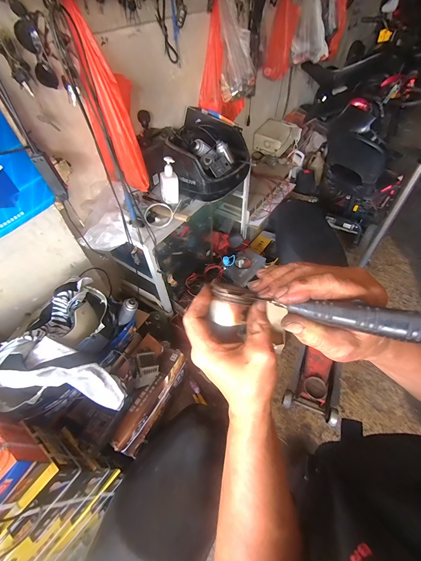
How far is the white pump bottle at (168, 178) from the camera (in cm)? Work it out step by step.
Opposite edges: (167, 156), (170, 205)
Physical size ≈ 20.0 cm
Size in pixels = √((170 − 167)² + (205 − 156)²) = 49 px
Focal length ≈ 250 px
Depth = focal length × physical size ÷ size in pixels = 250 × 20.0 ÷ 49 = 102.0 cm
